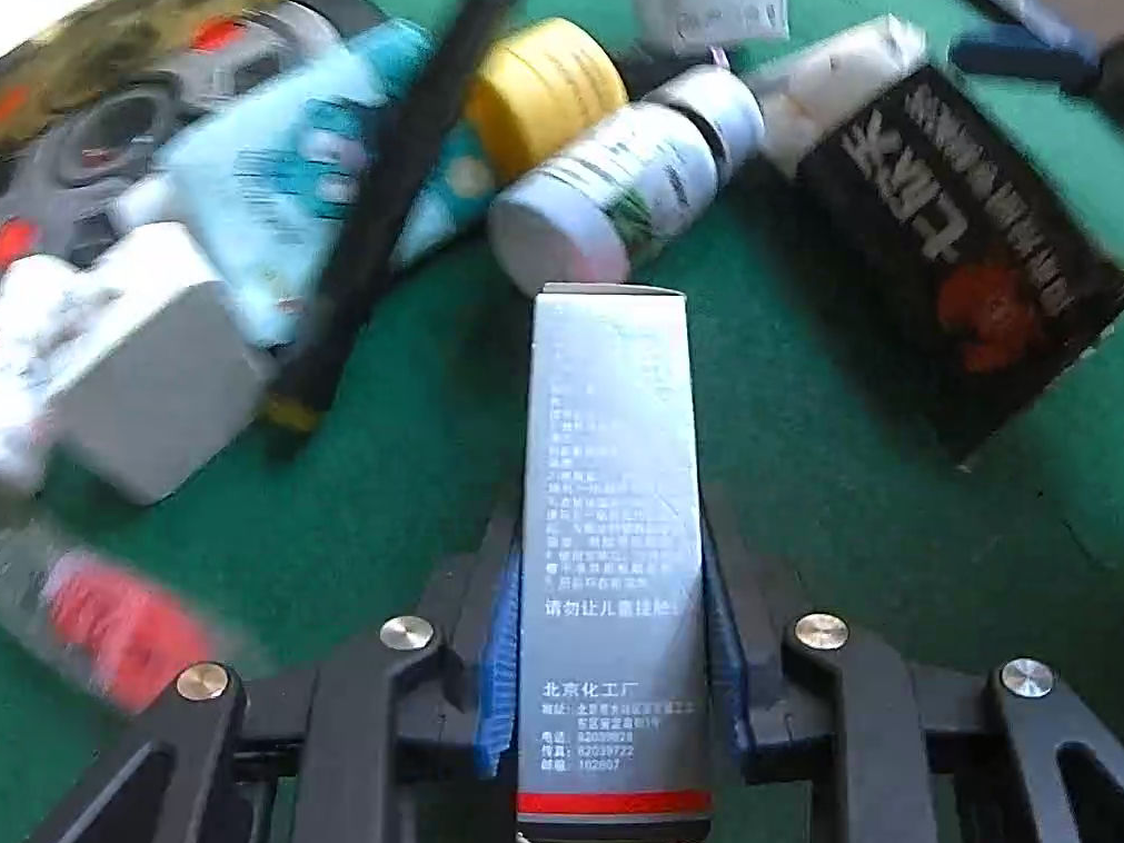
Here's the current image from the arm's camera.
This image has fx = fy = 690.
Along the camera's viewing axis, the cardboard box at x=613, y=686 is 8.7 cm out.
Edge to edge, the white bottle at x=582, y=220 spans 3.3 cm.
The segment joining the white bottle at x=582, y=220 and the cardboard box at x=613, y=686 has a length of 9.2 cm.
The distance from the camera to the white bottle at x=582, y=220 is 14.3 cm.
